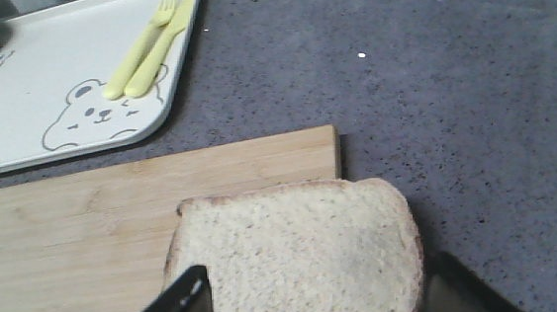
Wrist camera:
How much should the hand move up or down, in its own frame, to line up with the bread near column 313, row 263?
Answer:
down 63 mm
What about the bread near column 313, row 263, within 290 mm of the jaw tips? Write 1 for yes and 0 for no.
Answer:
1
